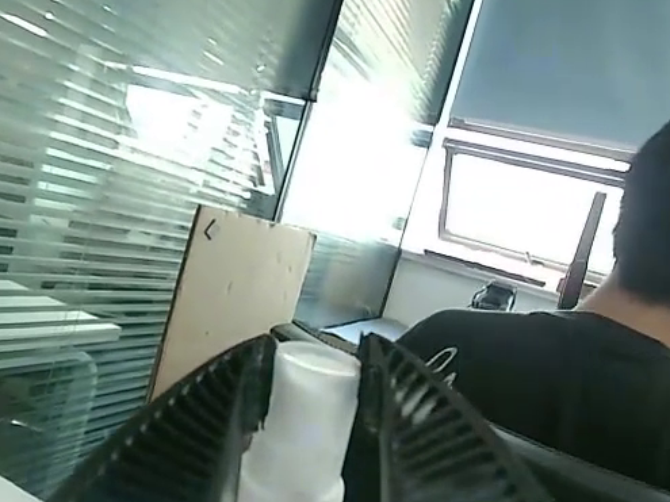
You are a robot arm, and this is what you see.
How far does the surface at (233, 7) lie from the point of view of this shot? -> 4.0 ft
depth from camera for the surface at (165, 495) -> 0.3 ft
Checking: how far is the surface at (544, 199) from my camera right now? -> 7.5 ft
